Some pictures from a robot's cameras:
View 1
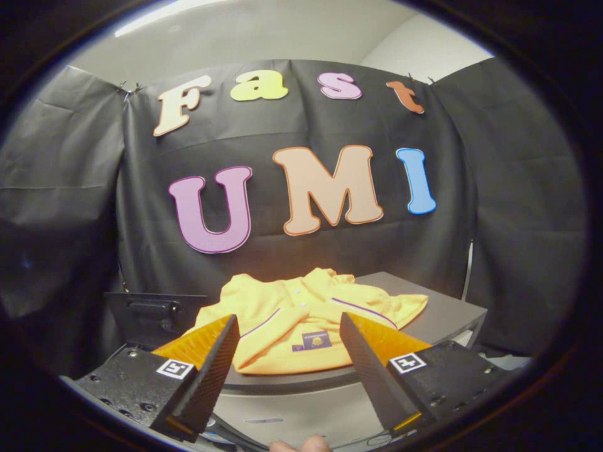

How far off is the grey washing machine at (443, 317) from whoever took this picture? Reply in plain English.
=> The picture puts the grey washing machine at (443, 317) at a depth of 17.8 cm.
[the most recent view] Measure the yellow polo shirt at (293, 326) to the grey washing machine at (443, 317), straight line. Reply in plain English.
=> The yellow polo shirt at (293, 326) and the grey washing machine at (443, 317) sit about 18.3 cm from each other.
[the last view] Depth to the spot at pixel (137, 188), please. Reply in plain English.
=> The spot at pixel (137, 188) appears at a camera distance of 54.8 cm.
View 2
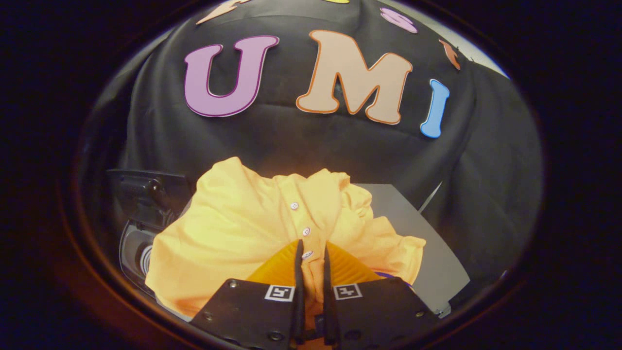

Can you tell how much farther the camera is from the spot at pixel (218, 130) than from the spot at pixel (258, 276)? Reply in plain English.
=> Compared with the spot at pixel (258, 276), the spot at pixel (218, 130) is farther from the lens by 29.8 cm.
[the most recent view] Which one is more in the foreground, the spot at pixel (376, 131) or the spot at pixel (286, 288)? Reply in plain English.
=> Of the spot at pixel (376, 131) and the spot at pixel (286, 288), the camera is closer to the spot at pixel (286, 288).
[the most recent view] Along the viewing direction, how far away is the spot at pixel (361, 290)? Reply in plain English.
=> The range from the camera to the spot at pixel (361, 290) is 6.1 cm.
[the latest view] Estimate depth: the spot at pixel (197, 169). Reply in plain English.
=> Seen from the camera, the spot at pixel (197, 169) lies at a depth of 42.9 cm.
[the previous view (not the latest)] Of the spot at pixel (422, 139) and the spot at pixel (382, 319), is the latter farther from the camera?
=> no
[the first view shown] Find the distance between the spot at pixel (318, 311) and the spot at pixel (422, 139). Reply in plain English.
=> Taking depth into account, the spot at pixel (318, 311) and the spot at pixel (422, 139) are 89.3 cm apart.
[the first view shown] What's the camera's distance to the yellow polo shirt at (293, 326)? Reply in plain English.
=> The distance from the camera to the yellow polo shirt at (293, 326) is 20.3 cm.
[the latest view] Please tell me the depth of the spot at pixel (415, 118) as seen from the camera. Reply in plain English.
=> The z-distance from the camera to the spot at pixel (415, 118) is 42.6 cm.
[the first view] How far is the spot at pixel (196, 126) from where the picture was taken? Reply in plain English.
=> Looking through the camera, the spot at pixel (196, 126) is about 57.6 cm away.
